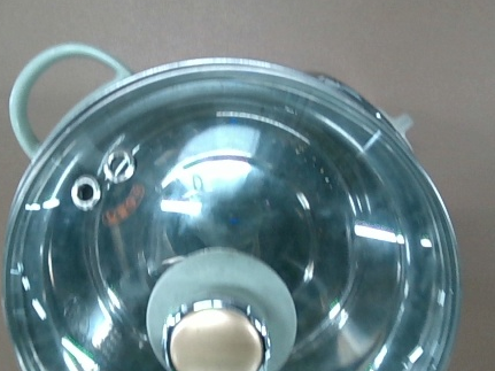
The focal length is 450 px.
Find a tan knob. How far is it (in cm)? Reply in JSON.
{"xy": [217, 349], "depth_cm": 17.9}
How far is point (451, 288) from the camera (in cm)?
22.9
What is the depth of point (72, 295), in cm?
27.3
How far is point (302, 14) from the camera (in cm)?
33.4
